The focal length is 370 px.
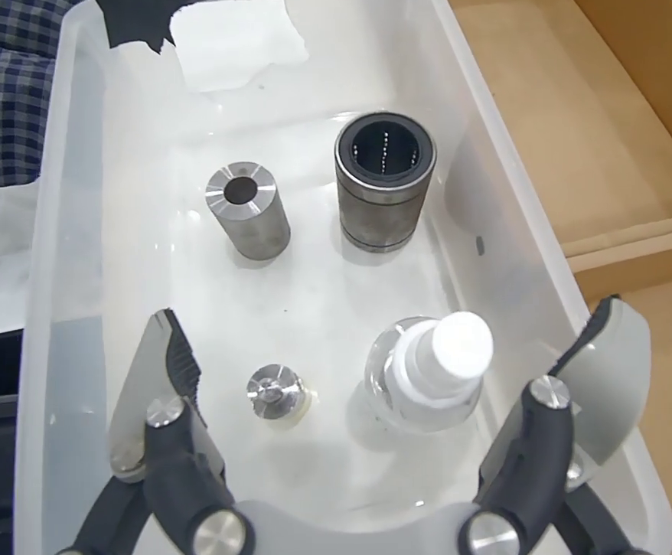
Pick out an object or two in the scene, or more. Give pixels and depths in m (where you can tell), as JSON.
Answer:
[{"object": "white cap", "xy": [439, 374], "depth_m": 0.081}, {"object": "black linear bearing", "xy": [384, 180], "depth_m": 0.177}, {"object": "bore", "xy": [241, 190], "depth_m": 0.207}, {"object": "clear plastic bin", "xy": [60, 151]}, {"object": "small silver stud", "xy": [275, 389], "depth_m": 0.166}]

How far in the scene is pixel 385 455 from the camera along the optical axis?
0.195 m

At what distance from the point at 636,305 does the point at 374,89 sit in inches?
9.28

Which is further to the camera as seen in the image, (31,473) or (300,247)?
(300,247)

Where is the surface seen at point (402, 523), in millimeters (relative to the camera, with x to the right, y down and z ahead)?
(33, 129, 182)

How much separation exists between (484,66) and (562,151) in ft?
0.331

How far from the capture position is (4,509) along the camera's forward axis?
1.471ft

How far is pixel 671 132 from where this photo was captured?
0.840 feet

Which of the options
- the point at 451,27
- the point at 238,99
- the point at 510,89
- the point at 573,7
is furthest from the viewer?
the point at 573,7

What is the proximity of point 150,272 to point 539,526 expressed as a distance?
0.245 metres

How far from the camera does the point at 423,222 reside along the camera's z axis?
9.67 inches

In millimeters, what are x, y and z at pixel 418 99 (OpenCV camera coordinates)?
(52, -116, 235)

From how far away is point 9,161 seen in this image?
0.456 metres

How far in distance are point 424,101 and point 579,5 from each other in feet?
0.824

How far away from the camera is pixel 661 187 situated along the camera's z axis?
0.241 meters

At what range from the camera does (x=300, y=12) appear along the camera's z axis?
0.697 ft

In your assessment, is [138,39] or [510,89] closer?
[138,39]

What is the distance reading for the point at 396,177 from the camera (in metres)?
0.177
